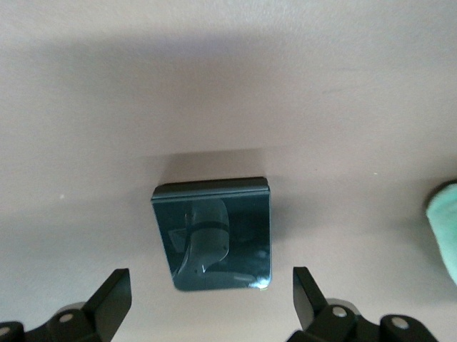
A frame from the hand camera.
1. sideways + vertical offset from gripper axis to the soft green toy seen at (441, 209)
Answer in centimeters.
To center the soft green toy seen at (441, 209) on the tool axis, the gripper moves 14.1 cm right and 3.6 cm up.
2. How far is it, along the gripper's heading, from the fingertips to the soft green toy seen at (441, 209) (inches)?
The soft green toy seen at (441, 209) is 0.3 in ahead.
